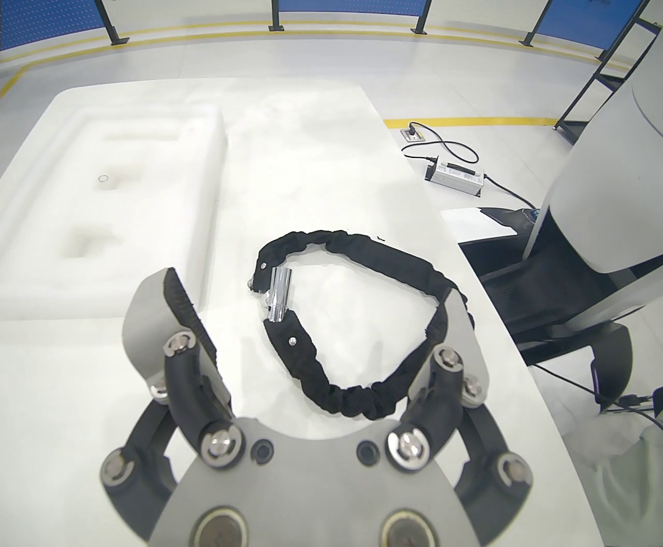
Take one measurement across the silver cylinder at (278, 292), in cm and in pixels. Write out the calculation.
Actual size ≈ 4.7 cm
Endpoints: (275, 321), (281, 267)
Size in pixels = √((281 − 275)² + (321 − 267)²) = 54 px
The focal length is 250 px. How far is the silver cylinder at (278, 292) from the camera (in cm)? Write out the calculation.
Depth = focal length × actual size / size in pixels = 250 × 4.7 / 54 = 21.8 cm
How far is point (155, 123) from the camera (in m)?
0.323
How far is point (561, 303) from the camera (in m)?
0.537
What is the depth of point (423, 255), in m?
0.300
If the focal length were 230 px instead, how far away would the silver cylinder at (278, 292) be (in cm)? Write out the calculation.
Depth = focal length × actual size / size in pixels = 230 × 4.7 / 54 = 20.0 cm
